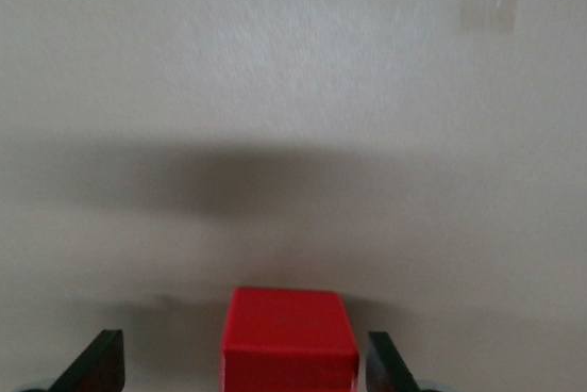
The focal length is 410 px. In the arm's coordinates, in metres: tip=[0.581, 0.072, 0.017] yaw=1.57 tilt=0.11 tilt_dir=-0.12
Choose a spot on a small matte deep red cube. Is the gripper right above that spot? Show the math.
Small matte deep red cube: pixel (289, 362)
Going straight down, the gripper lands at: (246, 340)
Gap right in the image ≈ 0.017 m
Gap up in the image ≈ 0.003 m
Image right, in the arm's axes = (cos(yaw), sin(yaw)) = (cos(1.57), sin(1.57)) = (0.001, 1.000)
Image up, in the arm's axes = (-sin(yaw), cos(yaw)) = (-1.000, 0.001)
Move = gap right × image right + gap up × image up = 0.017 × (0.001, 1.000) + 0.003 × (-1.000, 0.001) = (-0.003, 0.017) m
New position = tip + move = (0.581, 0.072) + (-0.003, 0.017) = (0.578, 0.089) m
Length of the move = √((-0.003)² + 0.017²) = 0.017 m
Lined up (within 0.02 m)? 0.017 < 0.02, so yes
